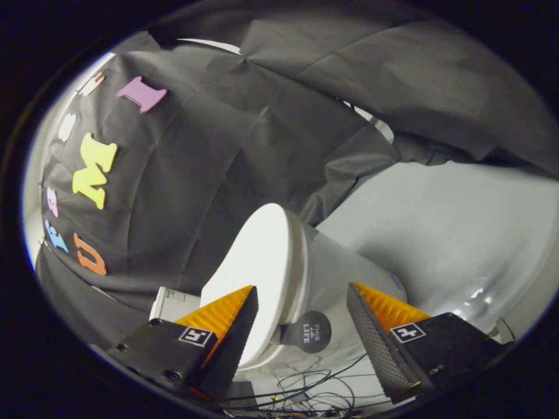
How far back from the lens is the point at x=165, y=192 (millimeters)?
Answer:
Somewhere near 818 millimeters.
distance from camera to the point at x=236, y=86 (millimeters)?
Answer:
The depth is 634 millimeters.
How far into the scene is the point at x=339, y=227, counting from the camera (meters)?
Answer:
Estimated at 0.823 meters.
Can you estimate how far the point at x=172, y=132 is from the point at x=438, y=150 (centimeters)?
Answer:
Estimated: 110.3 centimeters.
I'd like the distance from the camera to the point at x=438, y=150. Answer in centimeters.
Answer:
Somewhere near 42.6 centimeters.
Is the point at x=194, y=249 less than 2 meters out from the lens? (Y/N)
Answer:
Y
